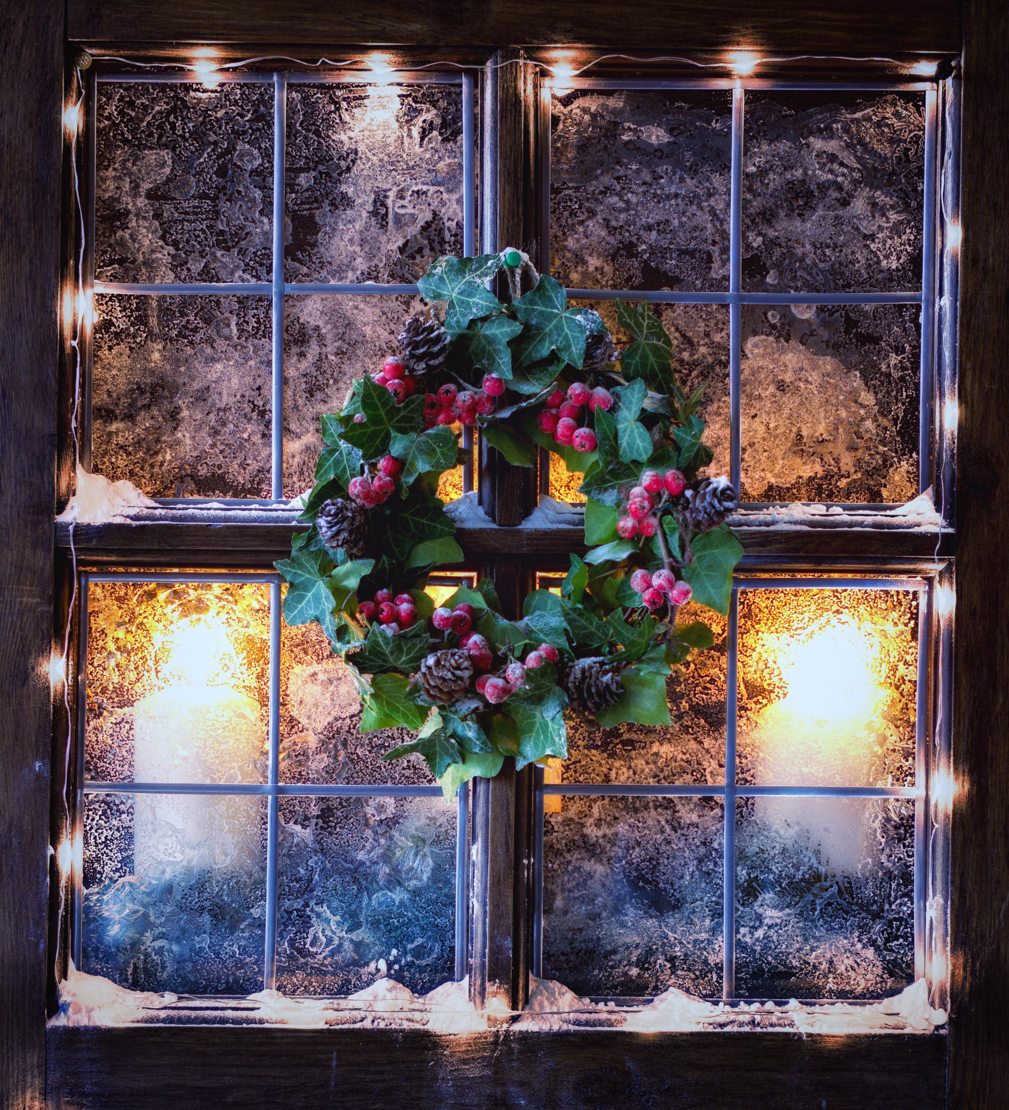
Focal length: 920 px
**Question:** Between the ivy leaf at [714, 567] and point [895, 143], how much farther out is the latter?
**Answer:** Approx. 84 mm

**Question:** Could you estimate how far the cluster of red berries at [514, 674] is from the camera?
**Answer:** Approx. 522 mm

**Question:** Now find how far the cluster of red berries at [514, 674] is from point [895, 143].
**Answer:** Approx. 439 mm

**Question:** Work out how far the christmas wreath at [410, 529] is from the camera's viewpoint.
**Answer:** Approx. 556 mm

